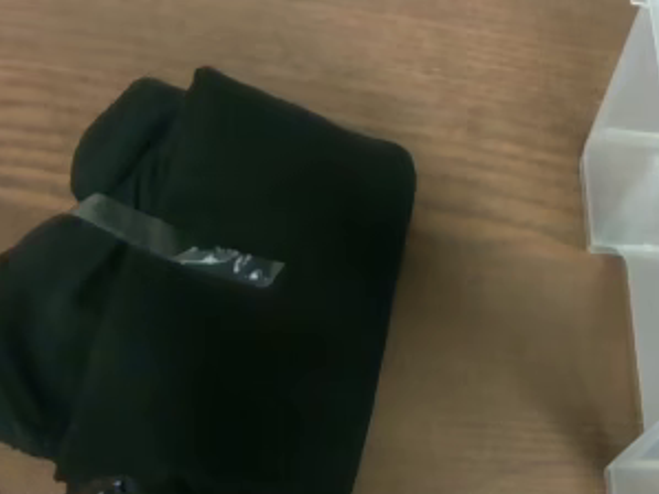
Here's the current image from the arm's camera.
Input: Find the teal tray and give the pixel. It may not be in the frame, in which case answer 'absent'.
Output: absent
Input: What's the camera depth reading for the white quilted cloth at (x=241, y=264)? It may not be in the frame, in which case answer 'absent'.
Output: absent
